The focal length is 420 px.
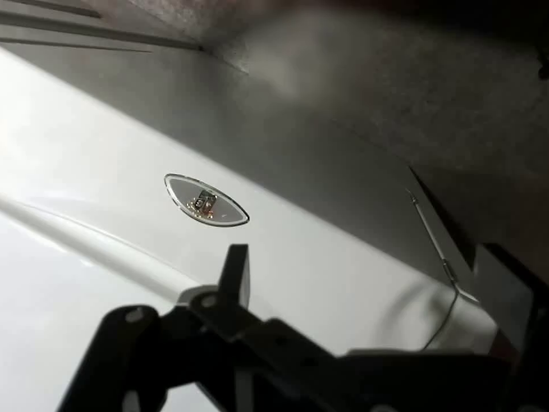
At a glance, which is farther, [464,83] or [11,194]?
[464,83]

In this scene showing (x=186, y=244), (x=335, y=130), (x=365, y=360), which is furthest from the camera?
(x=335, y=130)

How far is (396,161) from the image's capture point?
3.572 feet

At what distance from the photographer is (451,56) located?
108.5 cm

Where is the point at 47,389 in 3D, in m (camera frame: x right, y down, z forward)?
(-0.238, 0.192, 0.446)

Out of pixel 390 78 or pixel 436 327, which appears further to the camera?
pixel 390 78

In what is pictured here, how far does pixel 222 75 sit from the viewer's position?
95.7 cm

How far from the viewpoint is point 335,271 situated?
1.403 feet

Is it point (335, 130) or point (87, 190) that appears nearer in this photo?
point (87, 190)

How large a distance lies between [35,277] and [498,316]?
0.42 metres

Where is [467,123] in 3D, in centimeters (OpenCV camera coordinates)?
(52.4, -22.3, 112.8)

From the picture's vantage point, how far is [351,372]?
0.08 m

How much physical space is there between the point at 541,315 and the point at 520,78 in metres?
1.17

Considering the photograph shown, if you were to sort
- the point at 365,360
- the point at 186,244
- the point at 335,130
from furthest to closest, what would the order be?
the point at 335,130 > the point at 186,244 > the point at 365,360

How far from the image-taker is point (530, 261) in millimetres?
1208

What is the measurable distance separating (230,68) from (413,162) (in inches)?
22.47

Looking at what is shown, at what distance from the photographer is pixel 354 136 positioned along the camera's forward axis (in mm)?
1132

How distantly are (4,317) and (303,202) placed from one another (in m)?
0.33

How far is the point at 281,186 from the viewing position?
18.12 inches

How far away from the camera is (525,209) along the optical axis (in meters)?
1.17

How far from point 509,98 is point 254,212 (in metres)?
0.96

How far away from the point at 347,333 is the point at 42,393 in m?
0.33

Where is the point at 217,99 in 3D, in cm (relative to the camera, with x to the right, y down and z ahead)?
(-9.5, -17.7, 69.9)
